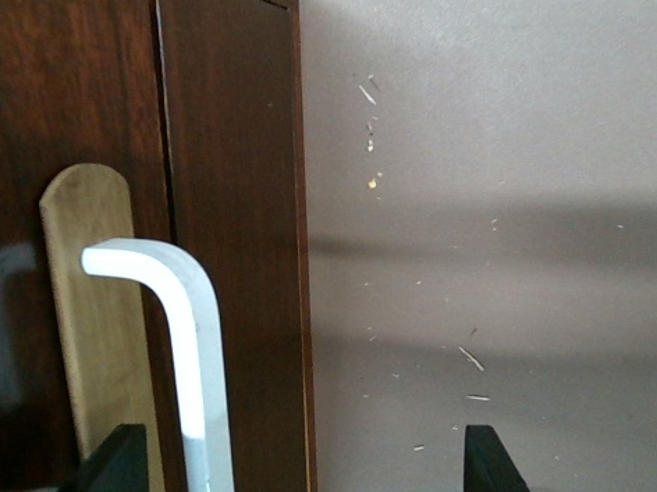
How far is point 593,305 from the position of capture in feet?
0.818

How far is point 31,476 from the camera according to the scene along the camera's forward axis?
0.131m

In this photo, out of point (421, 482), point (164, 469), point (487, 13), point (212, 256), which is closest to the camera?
point (164, 469)

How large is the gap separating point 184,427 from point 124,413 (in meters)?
0.024

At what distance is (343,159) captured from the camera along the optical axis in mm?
274

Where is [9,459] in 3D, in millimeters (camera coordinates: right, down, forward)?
(-73, 49, 125)

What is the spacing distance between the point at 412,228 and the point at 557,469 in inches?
5.72

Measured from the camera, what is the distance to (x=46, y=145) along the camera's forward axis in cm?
12.9

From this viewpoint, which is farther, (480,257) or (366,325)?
(366,325)

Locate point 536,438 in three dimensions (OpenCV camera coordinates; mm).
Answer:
(107, 99, 274)

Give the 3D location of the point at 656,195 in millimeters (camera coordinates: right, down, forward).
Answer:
(142, -22, 229)

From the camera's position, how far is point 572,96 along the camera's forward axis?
231 millimetres

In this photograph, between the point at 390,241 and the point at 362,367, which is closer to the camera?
the point at 390,241

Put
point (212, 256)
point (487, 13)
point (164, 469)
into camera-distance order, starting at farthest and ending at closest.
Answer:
point (487, 13), point (212, 256), point (164, 469)

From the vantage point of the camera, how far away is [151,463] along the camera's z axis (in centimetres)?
16.6

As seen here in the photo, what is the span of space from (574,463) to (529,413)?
1.33 inches

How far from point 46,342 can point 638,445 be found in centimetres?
26.3

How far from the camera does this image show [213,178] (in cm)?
20.1

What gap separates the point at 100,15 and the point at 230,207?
0.087 metres

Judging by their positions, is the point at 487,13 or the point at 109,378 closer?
the point at 109,378

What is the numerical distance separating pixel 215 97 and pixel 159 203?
0.164 feet

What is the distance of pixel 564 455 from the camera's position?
272 millimetres

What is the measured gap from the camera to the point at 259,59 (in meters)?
0.228
